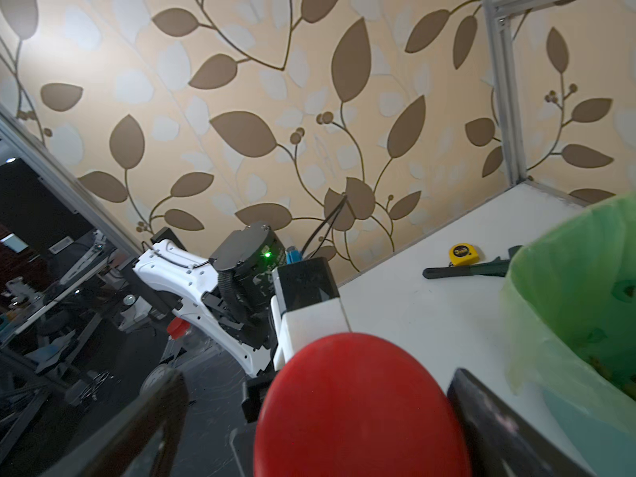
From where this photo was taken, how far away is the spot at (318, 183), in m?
0.734
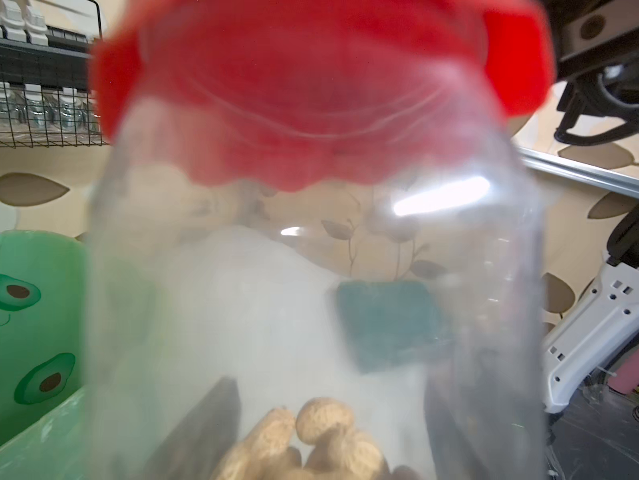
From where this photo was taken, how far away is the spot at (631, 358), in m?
0.544
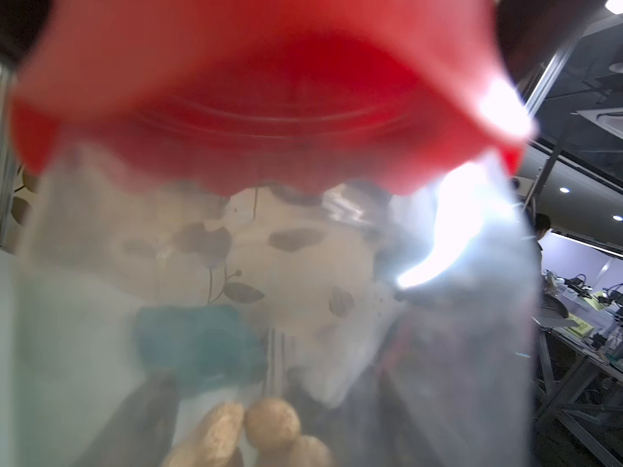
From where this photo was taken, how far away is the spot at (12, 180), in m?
0.578
